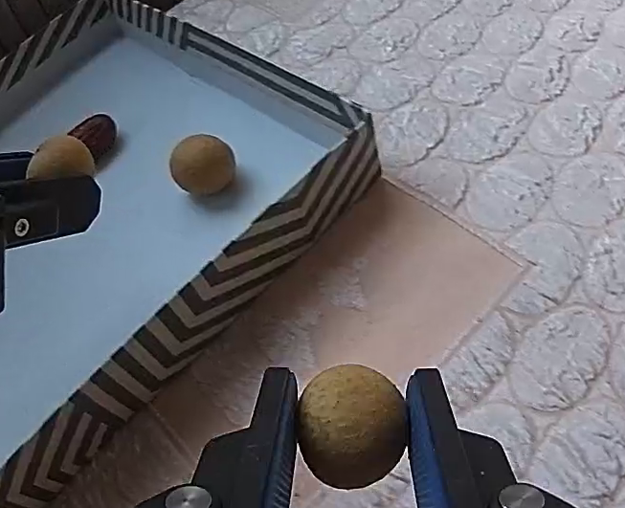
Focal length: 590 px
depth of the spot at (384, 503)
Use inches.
I'd say 6.9 inches.
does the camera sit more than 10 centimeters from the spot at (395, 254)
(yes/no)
yes
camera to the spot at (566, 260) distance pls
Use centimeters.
That's 20.8 centimeters.
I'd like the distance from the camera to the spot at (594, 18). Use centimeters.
About 28.0 centimeters from the camera.
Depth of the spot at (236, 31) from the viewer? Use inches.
Its depth is about 13.0 inches.
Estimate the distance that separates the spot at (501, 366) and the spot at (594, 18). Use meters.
Straight line: 0.210 meters.
